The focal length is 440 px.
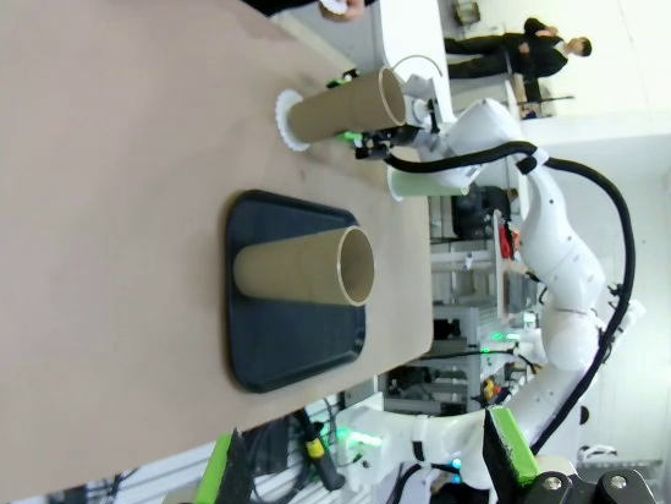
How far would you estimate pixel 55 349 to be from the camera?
0.331 m

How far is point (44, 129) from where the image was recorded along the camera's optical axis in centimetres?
32.4

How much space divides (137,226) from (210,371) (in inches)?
7.46

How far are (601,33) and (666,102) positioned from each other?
3.151 feet

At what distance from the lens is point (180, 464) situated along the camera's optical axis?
601 millimetres

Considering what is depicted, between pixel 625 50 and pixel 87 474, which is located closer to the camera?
pixel 87 474

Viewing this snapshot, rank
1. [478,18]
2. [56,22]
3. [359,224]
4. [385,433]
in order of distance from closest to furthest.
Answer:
[56,22]
[359,224]
[385,433]
[478,18]

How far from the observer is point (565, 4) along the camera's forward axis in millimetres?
3735

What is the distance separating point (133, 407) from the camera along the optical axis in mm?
398

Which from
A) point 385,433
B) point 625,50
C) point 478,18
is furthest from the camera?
point 478,18

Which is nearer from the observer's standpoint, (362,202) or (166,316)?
(166,316)

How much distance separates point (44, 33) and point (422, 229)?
94.3 cm

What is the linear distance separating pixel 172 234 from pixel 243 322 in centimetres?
15.1

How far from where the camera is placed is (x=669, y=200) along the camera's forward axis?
3600mm

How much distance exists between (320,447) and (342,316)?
341mm

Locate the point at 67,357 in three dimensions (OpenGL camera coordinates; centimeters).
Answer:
(-24.1, -9.4, -34.1)

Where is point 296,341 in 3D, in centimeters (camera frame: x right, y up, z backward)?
(-5.8, -13.1, -64.0)

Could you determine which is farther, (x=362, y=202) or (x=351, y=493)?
(x=351, y=493)

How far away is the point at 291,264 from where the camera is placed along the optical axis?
48.4cm

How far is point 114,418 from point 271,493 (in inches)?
21.42

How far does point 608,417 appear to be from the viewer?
13.080ft

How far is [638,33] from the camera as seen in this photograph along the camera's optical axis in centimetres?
332.7

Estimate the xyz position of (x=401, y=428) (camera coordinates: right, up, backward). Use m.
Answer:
(0.164, -0.440, -1.040)
